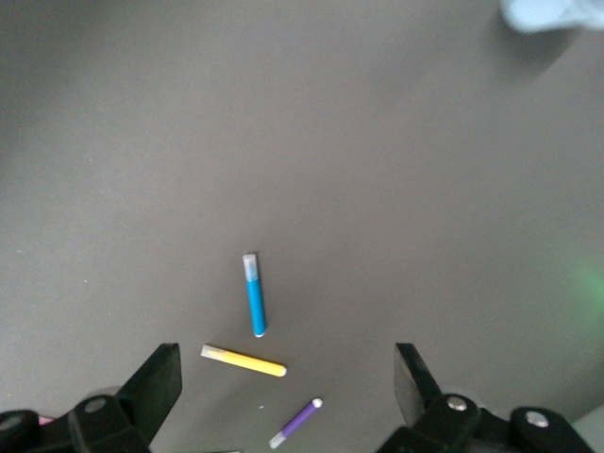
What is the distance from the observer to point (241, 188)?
0.426m

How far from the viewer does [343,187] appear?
43.9 cm

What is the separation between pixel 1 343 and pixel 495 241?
26.84 inches

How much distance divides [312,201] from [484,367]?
0.426 m

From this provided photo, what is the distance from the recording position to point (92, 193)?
0.410 m

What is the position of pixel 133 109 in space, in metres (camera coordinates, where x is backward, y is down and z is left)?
(-0.376, -0.122, 0.177)

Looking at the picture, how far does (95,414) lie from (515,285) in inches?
22.38

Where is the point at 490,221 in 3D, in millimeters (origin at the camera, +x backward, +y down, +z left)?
(-480, -9, -245)

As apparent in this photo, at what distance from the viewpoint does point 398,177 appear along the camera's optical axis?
0.440 m

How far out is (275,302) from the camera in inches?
19.77

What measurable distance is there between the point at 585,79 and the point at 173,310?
1.885ft

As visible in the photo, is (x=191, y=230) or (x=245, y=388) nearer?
(x=191, y=230)

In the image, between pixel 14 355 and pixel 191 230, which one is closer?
pixel 191 230

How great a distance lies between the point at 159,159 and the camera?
40.2cm

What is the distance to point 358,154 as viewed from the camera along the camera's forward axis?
0.422 metres

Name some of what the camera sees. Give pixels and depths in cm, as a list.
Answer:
- blue marker [254, 294]: 48.5 cm

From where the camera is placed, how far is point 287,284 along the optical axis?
49.1 cm

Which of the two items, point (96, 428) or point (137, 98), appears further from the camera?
point (137, 98)
